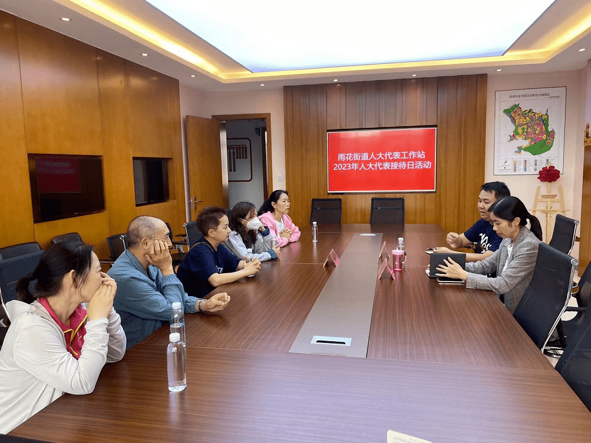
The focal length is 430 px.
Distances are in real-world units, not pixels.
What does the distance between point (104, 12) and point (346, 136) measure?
3735 millimetres

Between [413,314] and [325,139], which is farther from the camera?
[325,139]

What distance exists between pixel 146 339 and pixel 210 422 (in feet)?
2.32

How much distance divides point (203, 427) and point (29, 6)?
350cm

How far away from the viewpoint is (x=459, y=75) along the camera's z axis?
6.05 meters

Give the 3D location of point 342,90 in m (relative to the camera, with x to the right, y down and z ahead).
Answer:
(0.70, -1.96, 6.46)

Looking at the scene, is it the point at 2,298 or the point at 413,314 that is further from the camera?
the point at 2,298

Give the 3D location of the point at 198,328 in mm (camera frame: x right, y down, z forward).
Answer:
(-426, 469, 1898)

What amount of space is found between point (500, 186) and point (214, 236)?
2377 millimetres

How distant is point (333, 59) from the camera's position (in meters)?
5.62

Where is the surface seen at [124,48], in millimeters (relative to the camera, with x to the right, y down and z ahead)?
(-1735, -1762, 4406)

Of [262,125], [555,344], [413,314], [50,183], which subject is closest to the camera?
[413,314]

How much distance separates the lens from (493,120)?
6.24m

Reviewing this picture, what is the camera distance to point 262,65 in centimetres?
588

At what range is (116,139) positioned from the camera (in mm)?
4723

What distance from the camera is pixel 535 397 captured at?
1.26 m

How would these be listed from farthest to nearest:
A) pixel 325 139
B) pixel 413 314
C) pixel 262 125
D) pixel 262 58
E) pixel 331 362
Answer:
1. pixel 262 125
2. pixel 325 139
3. pixel 262 58
4. pixel 413 314
5. pixel 331 362

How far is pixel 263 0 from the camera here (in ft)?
12.3

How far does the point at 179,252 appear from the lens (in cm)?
496

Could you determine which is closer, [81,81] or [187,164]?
[81,81]

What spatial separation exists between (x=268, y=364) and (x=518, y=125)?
5979 mm

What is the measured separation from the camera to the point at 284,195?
14.8 feet

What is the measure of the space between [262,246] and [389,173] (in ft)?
11.5
